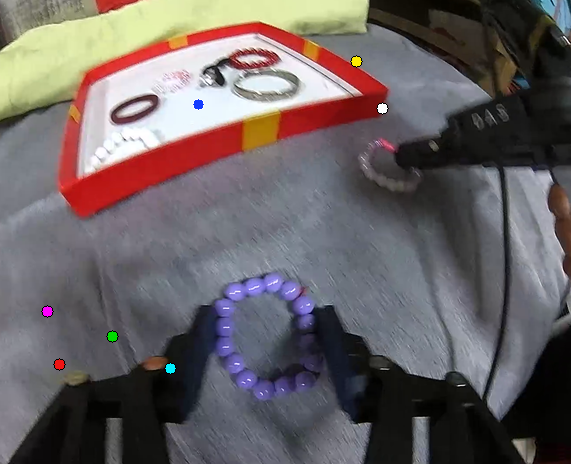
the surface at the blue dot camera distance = 21 centimetres.
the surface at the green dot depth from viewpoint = 11 centimetres.
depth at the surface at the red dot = 9 centimetres.
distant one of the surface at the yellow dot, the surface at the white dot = The surface at the yellow dot.
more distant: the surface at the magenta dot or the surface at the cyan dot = The surface at the magenta dot.
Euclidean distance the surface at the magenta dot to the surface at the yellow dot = 44 centimetres.
